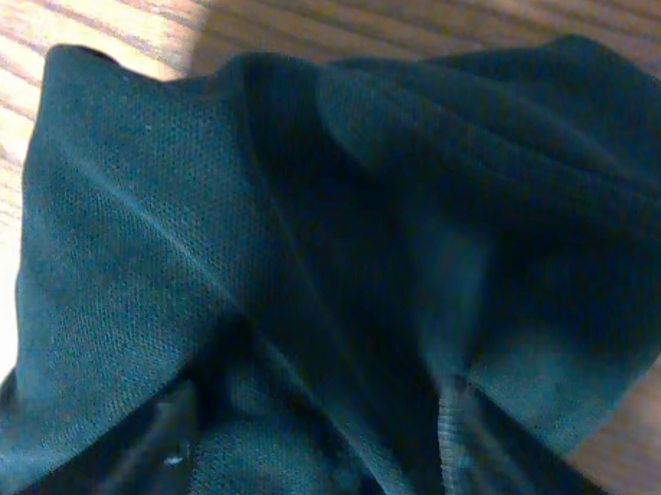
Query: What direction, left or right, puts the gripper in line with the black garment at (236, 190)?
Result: left
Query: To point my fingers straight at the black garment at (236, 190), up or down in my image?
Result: up
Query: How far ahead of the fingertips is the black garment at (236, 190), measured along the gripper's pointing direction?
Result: 0.7 centimetres
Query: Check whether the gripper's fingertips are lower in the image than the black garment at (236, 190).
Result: yes
